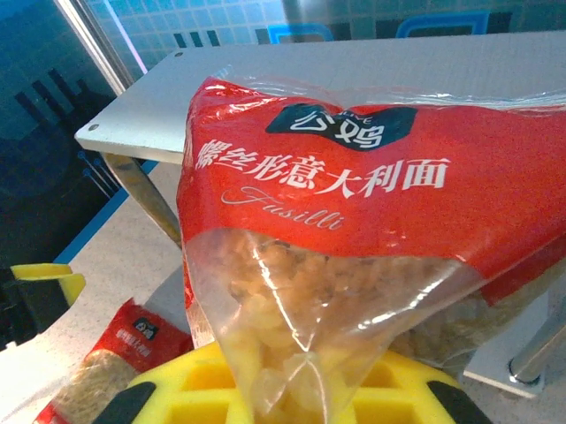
The distance between the lens and point (x=206, y=359) is 2.8 inches.
Point (x=389, y=334) lies at roughly 2.5 inches from the camera.
The estimated depth of point (x=467, y=336) from the camera is 3.4 inches.
